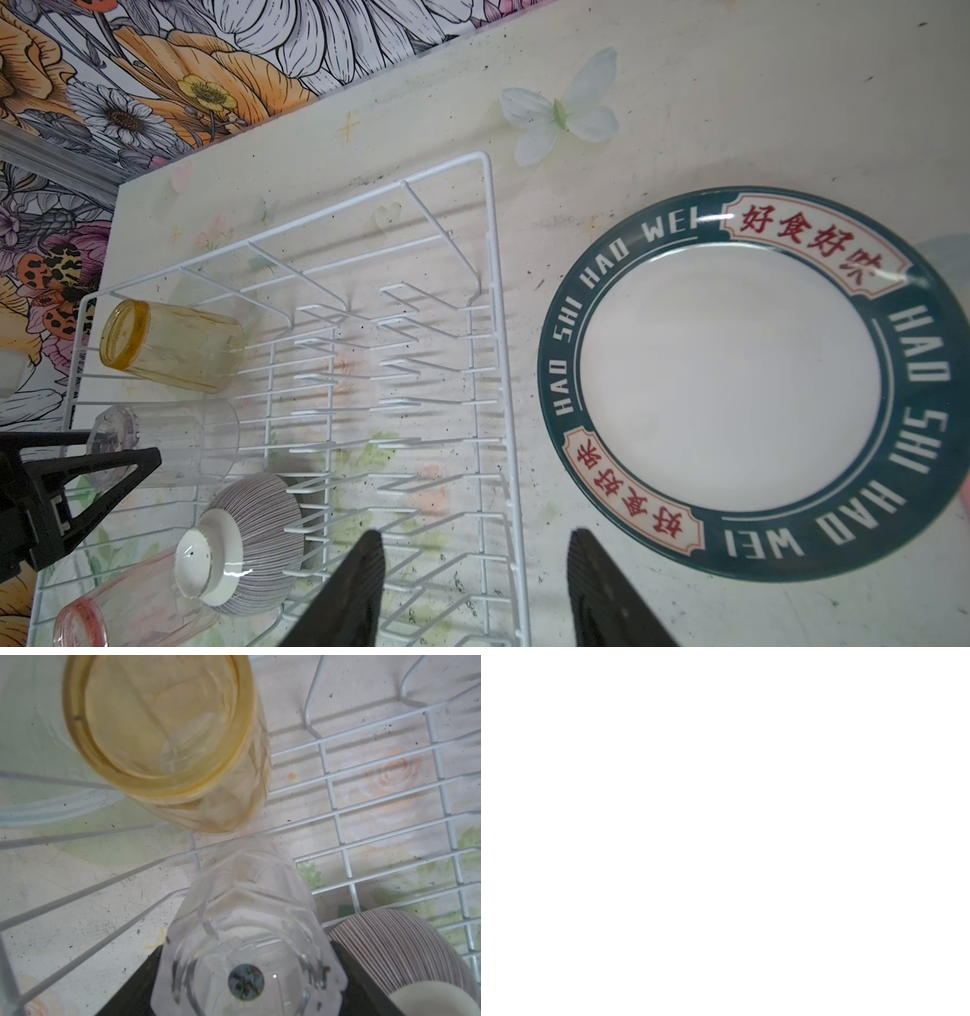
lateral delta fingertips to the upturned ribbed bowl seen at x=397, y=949 Right by 9 cm.
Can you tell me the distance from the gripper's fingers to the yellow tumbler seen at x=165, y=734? 9 cm.
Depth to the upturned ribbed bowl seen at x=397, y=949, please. 13 cm.
